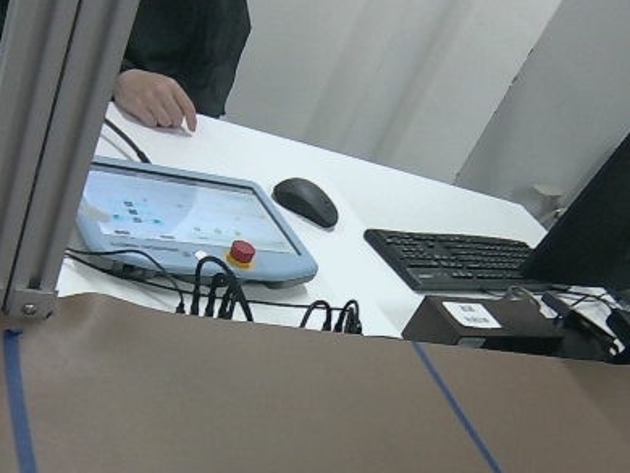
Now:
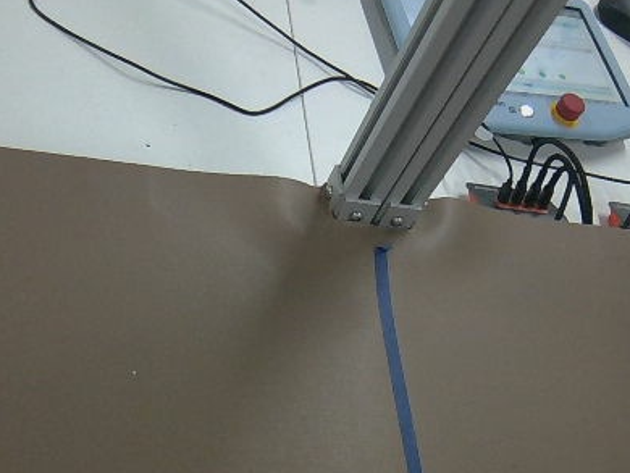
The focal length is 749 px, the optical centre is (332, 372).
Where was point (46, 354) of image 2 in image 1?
out of view
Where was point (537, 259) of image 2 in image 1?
[191, 345]
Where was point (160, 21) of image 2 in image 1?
out of view
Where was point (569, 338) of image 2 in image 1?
[226, 409]
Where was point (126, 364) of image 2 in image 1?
out of view
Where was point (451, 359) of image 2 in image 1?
[90, 428]
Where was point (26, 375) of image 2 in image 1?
out of view
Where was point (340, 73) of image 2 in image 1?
hidden
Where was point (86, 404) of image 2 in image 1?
out of view
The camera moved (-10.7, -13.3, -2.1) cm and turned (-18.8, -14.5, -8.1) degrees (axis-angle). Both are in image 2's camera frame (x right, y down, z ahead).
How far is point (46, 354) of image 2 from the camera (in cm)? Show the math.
Match in image 1: out of view, so can't triangulate
Depth ≈ 42.3 cm
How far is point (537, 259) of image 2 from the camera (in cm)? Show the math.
Match in image 1: (191, 345)
Lens distortion: small
Corrected for the turn = (191, 345) rotated by (18.8, 14.5, 8.1) degrees = (404, 81)
Disparity in y = 81 − 259 = -178 px
Pixels from centre = 81 − 372 = -291 px
Depth = (focal length × move down − pixels from centre × move ahead) / disparity = (749 × (-13.3) − (-291) × (-2.1)) / (-178) = (-9961.7 − 611.1) / (-178) = -10572.8 / (-178) = 59.4 cm
